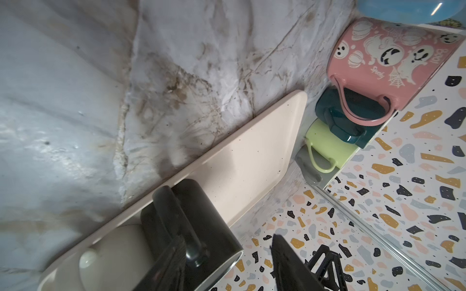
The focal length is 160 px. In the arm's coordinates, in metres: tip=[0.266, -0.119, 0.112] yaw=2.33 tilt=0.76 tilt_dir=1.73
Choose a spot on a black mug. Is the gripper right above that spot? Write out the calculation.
Black mug: pixel (214, 219)
Spot straight below the gripper: (156, 138)
Gap right in the image ≈ 0.014 m
Gap up in the image ≈ -0.074 m
Image right, in the arm's axes = (cos(yaw), sin(yaw)) = (cos(2.33), sin(2.33)) = (-0.688, 0.725)
Image up, in the arm's axes = (-sin(yaw), cos(yaw)) = (-0.725, -0.688)
Move = gap right * image right + gap up * image up = 0.014 * (-0.688, 0.725) + (-0.074) * (-0.725, -0.688) = (0.044, 0.061) m
Target = tip + move = (0.266, -0.119) + (0.044, 0.061) = (0.310, -0.058) m
Distance to move = sqrt(0.044^2 + 0.061^2) = 0.075 m
Lined up (within 0.02 m)? 0.075 >= 0.02, so no
